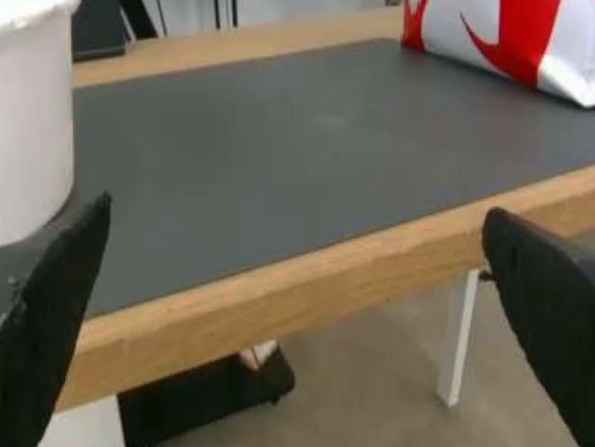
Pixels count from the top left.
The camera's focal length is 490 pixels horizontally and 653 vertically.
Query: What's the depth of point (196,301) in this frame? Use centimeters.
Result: 22.8 cm
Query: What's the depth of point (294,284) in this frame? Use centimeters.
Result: 24.0 cm
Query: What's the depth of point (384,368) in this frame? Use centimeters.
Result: 139.7 cm
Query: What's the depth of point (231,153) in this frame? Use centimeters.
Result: 36.7 cm
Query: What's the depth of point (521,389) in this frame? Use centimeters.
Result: 133.1 cm
